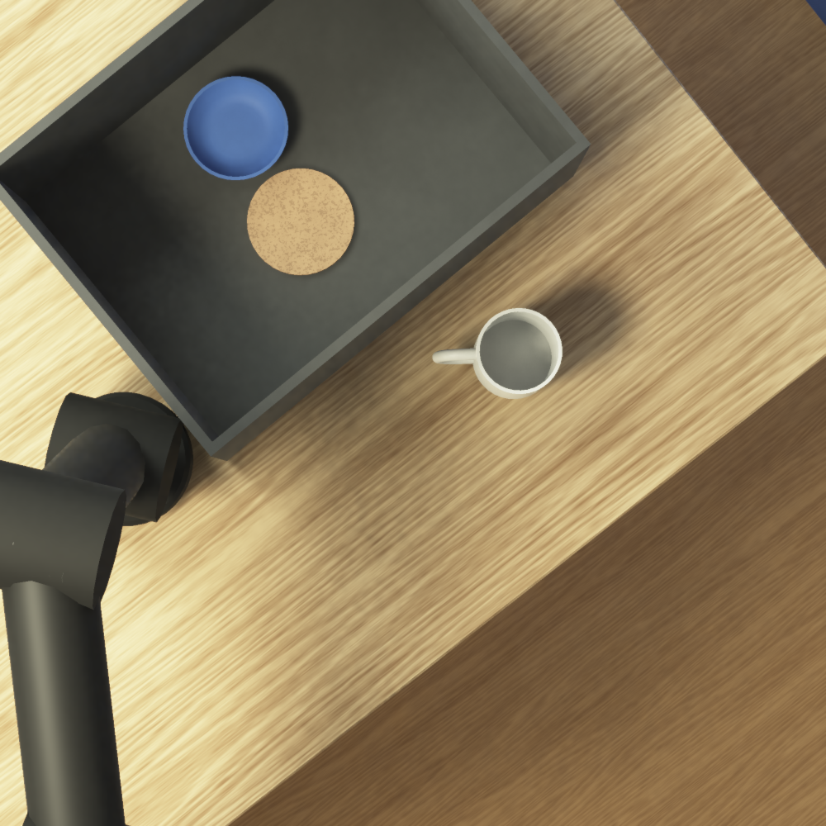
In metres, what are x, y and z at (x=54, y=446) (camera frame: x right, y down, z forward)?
(-0.294, 0.027, 1.770)

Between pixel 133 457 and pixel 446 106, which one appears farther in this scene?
pixel 446 106

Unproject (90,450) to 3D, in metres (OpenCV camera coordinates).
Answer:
(-0.251, 0.029, 1.676)

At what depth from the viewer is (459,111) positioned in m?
1.923

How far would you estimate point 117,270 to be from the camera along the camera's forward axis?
6.280ft

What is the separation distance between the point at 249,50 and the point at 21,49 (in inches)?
8.03

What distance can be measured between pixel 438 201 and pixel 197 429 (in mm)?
333

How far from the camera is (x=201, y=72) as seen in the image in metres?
1.923

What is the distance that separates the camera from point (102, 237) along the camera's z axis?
6.284 feet

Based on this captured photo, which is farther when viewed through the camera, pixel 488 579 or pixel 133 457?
pixel 488 579

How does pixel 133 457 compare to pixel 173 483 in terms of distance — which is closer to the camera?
pixel 133 457

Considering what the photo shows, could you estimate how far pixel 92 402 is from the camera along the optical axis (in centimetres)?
179.6

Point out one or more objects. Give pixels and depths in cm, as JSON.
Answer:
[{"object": "bowl", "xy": [235, 128], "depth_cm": 191.7}, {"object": "coaster", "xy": [300, 221], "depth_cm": 191.4}]

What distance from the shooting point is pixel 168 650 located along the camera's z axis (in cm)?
190.3

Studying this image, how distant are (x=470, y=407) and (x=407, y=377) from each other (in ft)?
0.204

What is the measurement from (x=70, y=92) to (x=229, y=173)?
0.163 m

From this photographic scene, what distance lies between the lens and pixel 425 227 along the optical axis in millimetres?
1919

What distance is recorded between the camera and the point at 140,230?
75.43 inches
